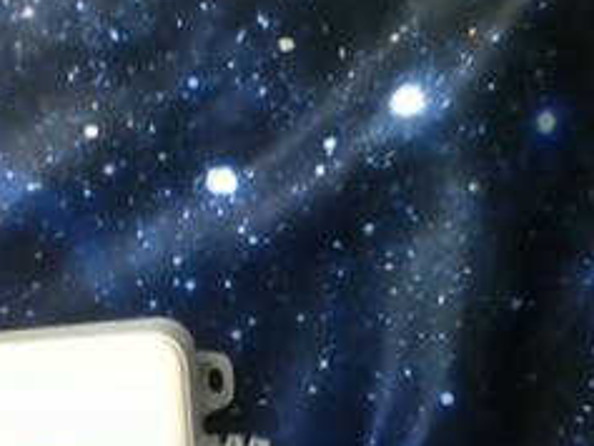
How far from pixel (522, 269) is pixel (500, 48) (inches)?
Approx. 2.3 in
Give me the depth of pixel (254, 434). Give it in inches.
Approx. 12.3 in
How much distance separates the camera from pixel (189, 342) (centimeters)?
Approx. 29.6 cm
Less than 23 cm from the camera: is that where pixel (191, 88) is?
Nope
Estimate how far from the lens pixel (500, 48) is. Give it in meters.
Approx. 0.302 m
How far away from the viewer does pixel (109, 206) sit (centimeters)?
Approx. 30.7 cm
